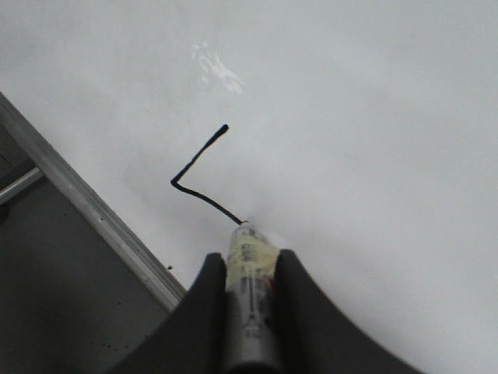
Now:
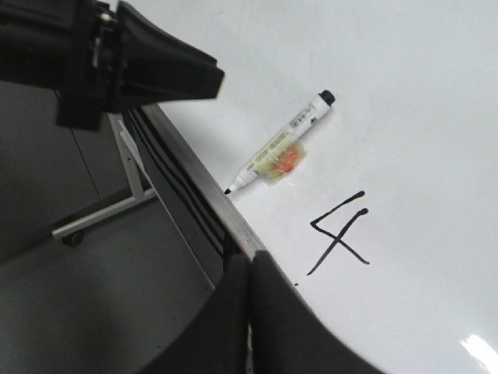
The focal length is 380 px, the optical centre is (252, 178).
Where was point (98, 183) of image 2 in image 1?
[2, 151]
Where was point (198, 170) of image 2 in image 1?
[22, 130]
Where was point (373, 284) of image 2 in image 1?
hidden
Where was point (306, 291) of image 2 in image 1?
[181, 274]
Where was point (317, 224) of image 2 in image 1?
[180, 183]
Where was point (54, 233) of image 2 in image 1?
out of view
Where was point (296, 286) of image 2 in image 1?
[169, 269]
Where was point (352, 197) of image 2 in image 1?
[215, 135]
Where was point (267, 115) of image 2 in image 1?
[88, 33]
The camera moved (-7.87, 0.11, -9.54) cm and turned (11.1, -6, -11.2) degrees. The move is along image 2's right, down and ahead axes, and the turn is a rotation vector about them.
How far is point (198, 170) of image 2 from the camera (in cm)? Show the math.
Match in image 1: (22, 130)
Lens distortion: small
Corrected for the turn = (22, 130) rotated by (-11.1, 6, 11.2) degrees = (82, 167)
Shift in x = 82 − 198 = -116 px
Pixels from centre = 82 − 252 = -170 px
Depth = (focal length × move right − pixels from centre × move ahead) ÷ shift = (380 × (-7.87) − (-170) × (-9.54)) ÷ (-116) = (-2990.6 − 1621.8) ÷ (-116) = -4612.4 ÷ (-116) = 39.8 cm
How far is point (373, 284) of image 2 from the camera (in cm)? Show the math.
Match in image 1: hidden, so can't triangulate
Depth ≈ 28.8 cm
